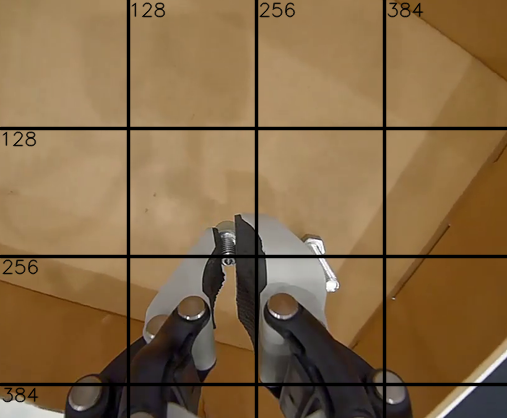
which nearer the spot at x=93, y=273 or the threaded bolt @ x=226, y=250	the threaded bolt @ x=226, y=250
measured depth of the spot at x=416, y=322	15.7 cm
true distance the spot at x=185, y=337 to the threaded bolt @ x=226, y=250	5.1 cm
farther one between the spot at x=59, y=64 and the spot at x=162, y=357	the spot at x=59, y=64
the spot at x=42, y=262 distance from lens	15.7 cm
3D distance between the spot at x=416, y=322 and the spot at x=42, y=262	20.6 cm
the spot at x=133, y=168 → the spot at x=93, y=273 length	6.6 cm
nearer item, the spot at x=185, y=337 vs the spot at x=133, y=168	the spot at x=185, y=337
